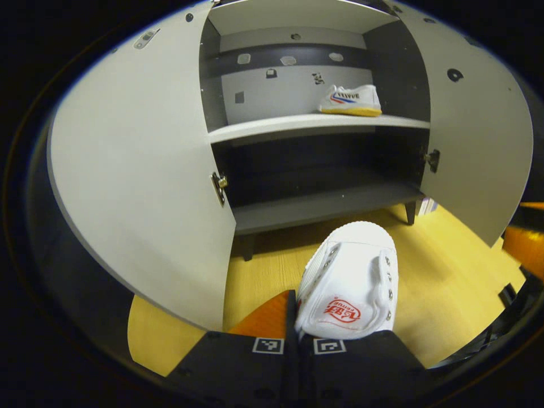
Need depth of the point at column 257, row 253 from the camera. Answer in centimeters. Digits only.
Answer: 43.8
From where the camera stands, is the point at column 387, row 276 or the point at column 406, row 249 closer?
Answer: point at column 387, row 276
Need to know the nearer one: the point at column 411, row 228 or the point at column 171, row 226.
Answer: point at column 171, row 226
